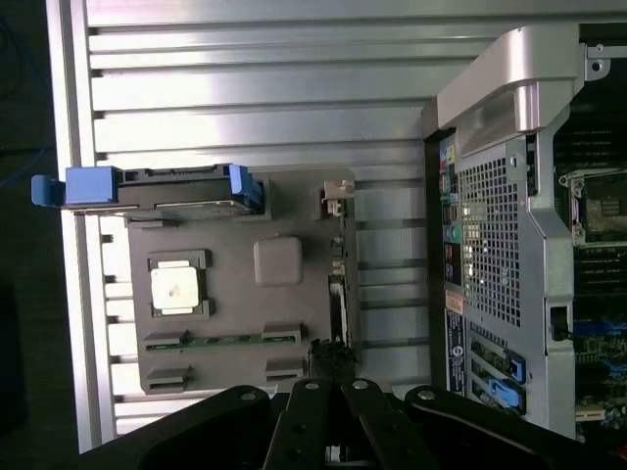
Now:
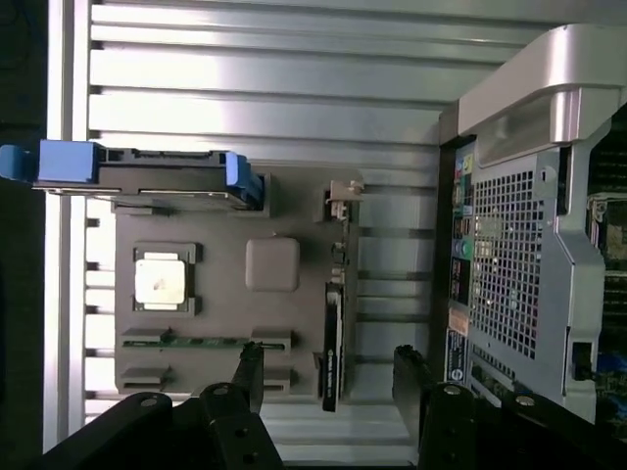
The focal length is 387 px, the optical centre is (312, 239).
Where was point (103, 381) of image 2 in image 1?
[128, 385]
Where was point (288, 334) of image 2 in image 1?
[297, 326]
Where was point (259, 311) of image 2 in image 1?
[268, 308]
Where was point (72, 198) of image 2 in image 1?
[86, 217]
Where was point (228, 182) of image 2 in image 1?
[233, 191]
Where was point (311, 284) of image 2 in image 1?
[314, 278]
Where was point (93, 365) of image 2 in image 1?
[118, 371]
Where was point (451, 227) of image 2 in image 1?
[440, 214]
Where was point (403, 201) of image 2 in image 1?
[394, 193]
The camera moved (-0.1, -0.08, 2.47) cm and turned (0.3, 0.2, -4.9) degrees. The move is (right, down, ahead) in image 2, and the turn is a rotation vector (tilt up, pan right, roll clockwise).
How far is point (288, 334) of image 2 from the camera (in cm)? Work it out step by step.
Match in image 1: (297, 326)
Lens distortion: small
With the camera's turn undone = (297, 326) rotated by (-0.3, -0.2, 4.9) degrees = (288, 326)
Parallax in y = 326 - 334 = -8 px, too small to triangulate
Estimated depth ≈ 34.3 cm
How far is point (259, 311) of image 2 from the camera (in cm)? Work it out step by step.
Match in image 1: (268, 308)
Lens distortion: small
With the camera's turn undone = (268, 308) rotated by (-0.3, -0.2, 4.9) degrees = (261, 306)
Parallax in y = 306 - 311 = -5 px, too small to triangulate
Estimated depth ≈ 35.3 cm
